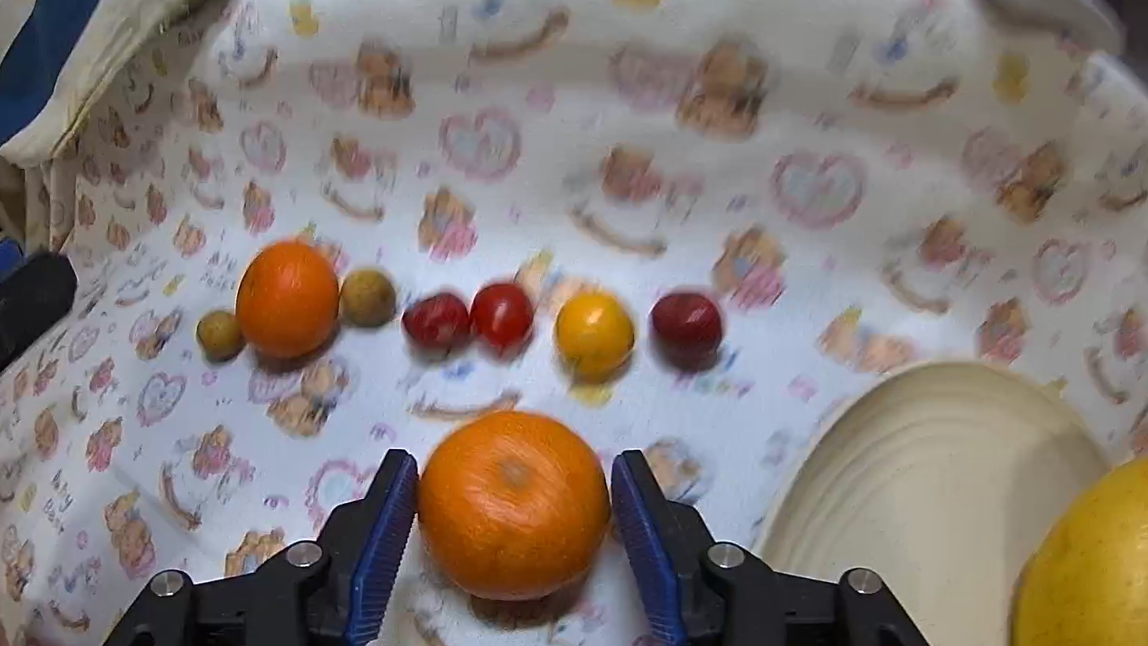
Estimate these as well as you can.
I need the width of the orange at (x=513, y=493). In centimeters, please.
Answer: 4.6
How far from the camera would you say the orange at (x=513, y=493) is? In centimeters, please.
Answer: 10.5
